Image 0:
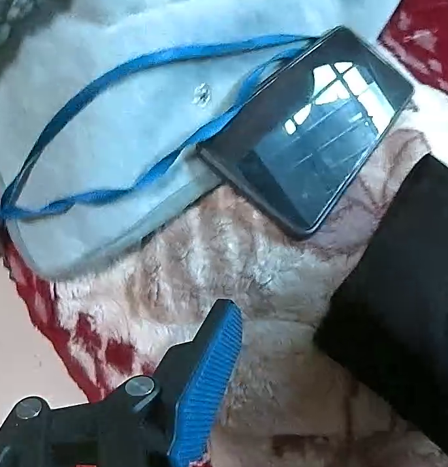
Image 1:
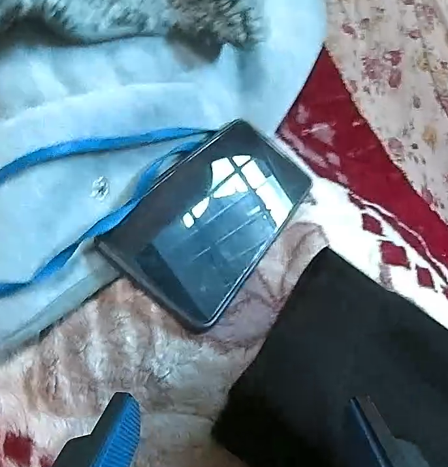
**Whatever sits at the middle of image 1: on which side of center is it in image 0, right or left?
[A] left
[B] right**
[B] right

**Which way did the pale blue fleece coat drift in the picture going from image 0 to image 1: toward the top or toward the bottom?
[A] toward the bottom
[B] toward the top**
[A] toward the bottom

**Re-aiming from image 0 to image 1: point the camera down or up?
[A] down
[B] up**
[B] up

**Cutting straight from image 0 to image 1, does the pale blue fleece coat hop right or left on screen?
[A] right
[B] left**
[B] left

